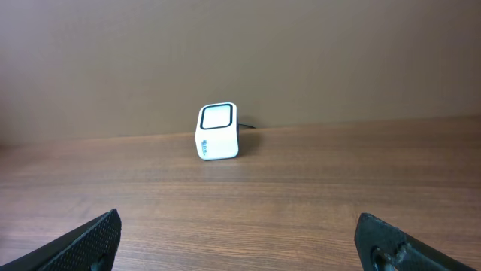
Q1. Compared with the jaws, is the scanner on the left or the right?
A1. left

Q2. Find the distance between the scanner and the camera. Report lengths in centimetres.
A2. 50.8cm

